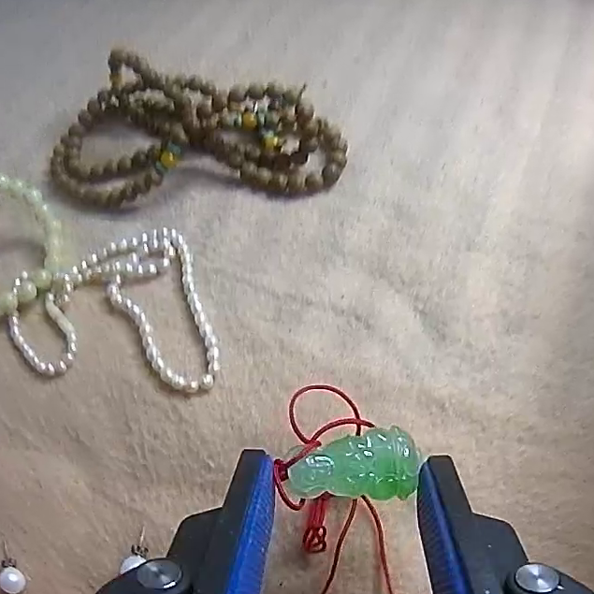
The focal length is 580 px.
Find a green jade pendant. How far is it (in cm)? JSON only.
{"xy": [378, 462], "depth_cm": 12.1}
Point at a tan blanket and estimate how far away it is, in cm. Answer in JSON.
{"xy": [482, 281], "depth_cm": 18.0}
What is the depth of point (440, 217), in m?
0.19
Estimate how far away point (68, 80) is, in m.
0.25
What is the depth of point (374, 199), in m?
0.20
